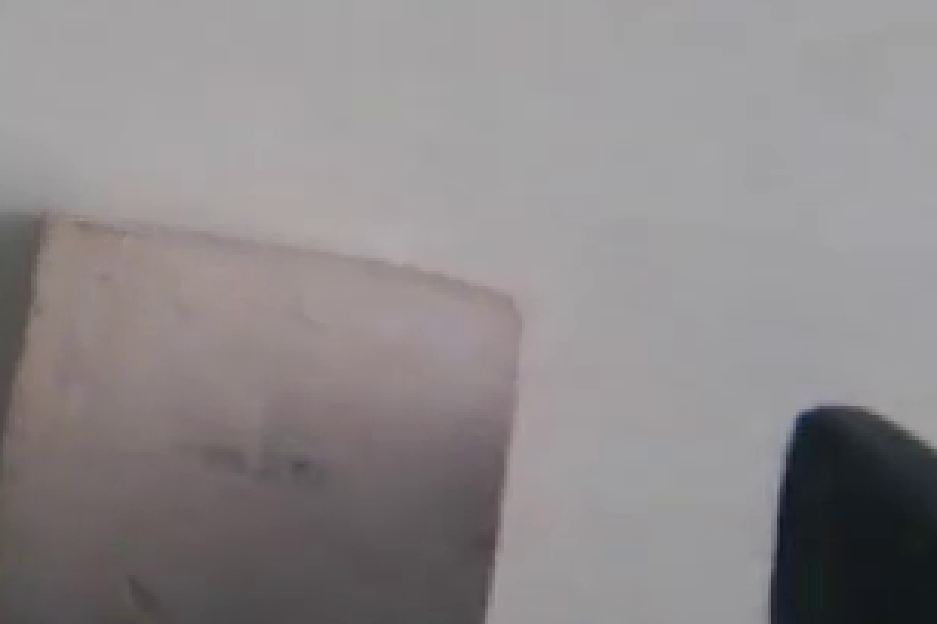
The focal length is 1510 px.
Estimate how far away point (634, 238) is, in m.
0.161
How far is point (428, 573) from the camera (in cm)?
11.8
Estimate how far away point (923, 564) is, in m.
0.095
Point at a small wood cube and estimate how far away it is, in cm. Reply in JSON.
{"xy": [259, 438], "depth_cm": 12.0}
